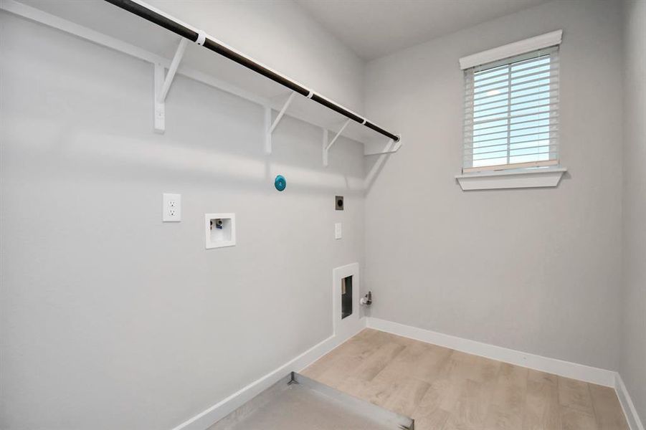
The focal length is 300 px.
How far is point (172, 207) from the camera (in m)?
1.322
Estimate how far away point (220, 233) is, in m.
1.539
